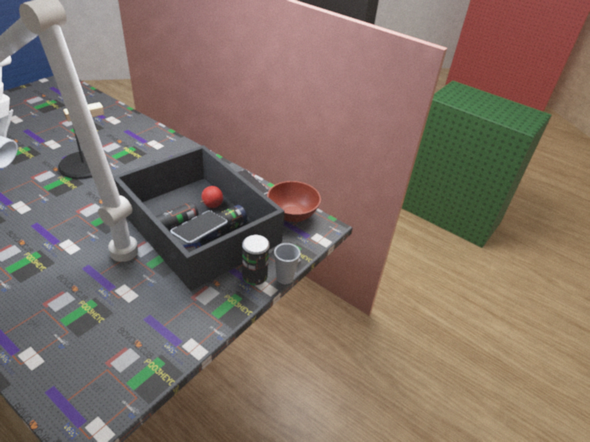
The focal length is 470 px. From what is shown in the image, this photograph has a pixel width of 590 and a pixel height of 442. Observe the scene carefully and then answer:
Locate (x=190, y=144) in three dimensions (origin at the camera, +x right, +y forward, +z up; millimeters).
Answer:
(-377, 1707, 276)

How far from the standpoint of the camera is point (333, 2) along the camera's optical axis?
221.1 centimetres

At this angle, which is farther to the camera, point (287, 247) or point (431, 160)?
point (431, 160)

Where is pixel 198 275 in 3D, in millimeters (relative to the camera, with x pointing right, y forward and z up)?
(-240, 1178, -135)

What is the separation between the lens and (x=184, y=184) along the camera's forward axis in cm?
151.0

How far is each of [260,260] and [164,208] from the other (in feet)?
1.391

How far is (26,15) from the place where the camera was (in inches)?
35.14

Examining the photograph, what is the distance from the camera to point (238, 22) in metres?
1.756

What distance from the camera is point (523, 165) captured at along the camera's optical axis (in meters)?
2.249

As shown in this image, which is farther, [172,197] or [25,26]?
[172,197]

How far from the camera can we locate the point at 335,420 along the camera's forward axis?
173.2 cm

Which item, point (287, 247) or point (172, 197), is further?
point (172, 197)

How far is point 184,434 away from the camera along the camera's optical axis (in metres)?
1.652

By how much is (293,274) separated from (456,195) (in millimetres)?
1512

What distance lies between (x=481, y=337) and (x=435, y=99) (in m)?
1.126

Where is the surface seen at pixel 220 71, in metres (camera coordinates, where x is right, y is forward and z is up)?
(-0.305, 1.944, 0.614)

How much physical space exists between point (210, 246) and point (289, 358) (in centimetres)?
93.1

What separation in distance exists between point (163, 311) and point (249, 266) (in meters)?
0.233

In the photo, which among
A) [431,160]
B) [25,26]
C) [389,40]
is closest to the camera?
[25,26]

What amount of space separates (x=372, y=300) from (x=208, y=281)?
1013 mm

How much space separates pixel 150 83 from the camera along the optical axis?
229.2 cm

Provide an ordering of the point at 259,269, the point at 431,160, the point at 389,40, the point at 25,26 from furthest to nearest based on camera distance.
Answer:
the point at 431,160
the point at 389,40
the point at 259,269
the point at 25,26

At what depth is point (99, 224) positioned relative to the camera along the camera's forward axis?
4.440 ft
